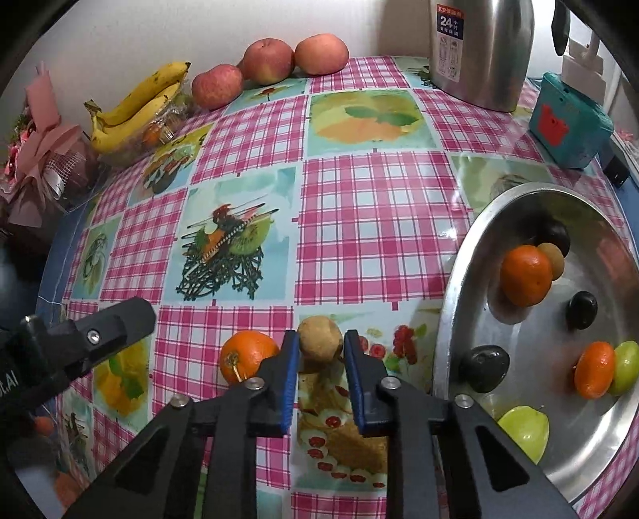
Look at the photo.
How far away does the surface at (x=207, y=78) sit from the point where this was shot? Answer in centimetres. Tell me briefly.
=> From where the picture was taken, the surface at (x=207, y=78) is about 23.1 centimetres away.
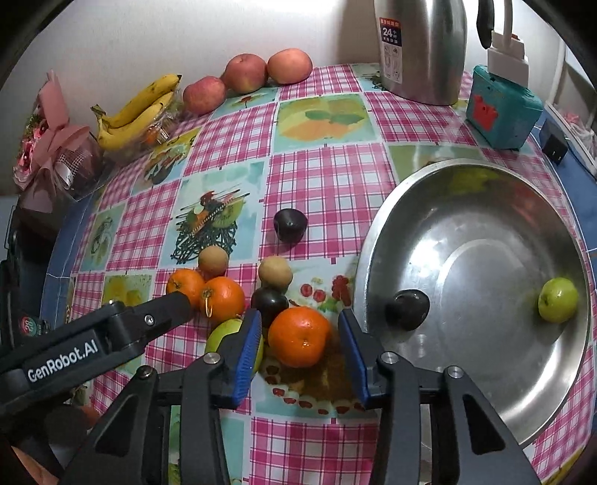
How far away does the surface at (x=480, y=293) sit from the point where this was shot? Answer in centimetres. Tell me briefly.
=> From where the picture was taken, the surface at (x=480, y=293) is about 13.3 centimetres away.
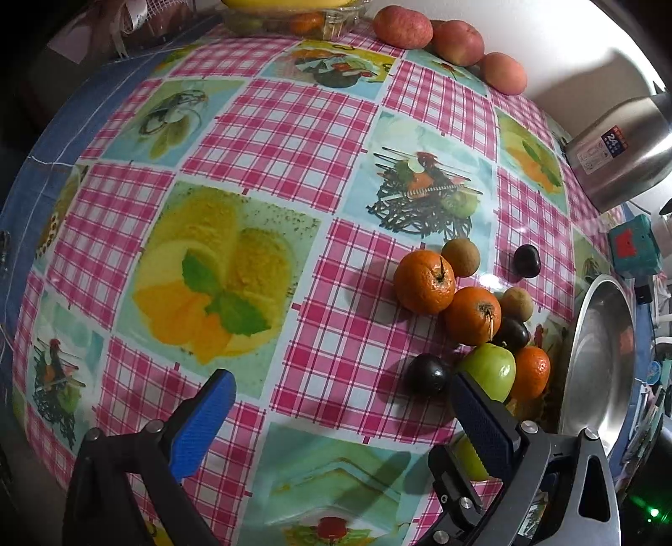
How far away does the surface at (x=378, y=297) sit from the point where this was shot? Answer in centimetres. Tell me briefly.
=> From where the picture was taken, the surface at (x=378, y=297) is about 15.5 centimetres away.
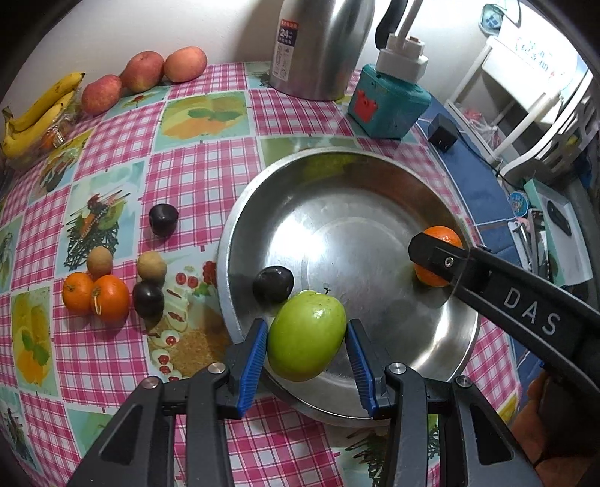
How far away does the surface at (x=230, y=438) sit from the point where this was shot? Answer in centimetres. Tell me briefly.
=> From where the picture was taken, the surface at (x=230, y=438) is about 12.8 centimetres away.
